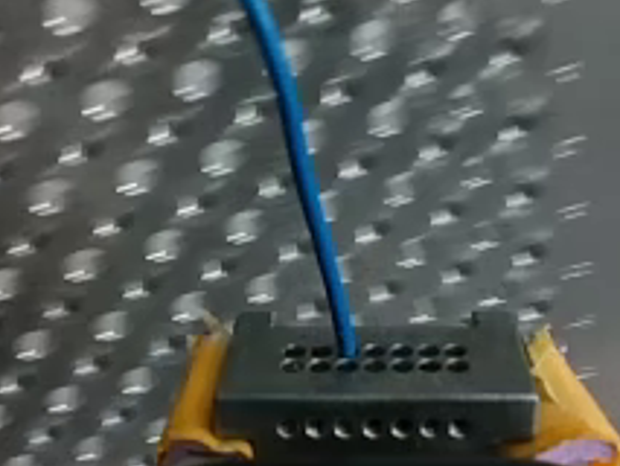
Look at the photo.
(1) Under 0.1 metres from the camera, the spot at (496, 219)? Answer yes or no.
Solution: no
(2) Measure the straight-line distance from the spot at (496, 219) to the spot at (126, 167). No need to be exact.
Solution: 9 centimetres
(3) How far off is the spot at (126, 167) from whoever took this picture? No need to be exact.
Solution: 20 centimetres
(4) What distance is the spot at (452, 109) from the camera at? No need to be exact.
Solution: 20 centimetres
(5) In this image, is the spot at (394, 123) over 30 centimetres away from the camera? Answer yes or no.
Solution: no
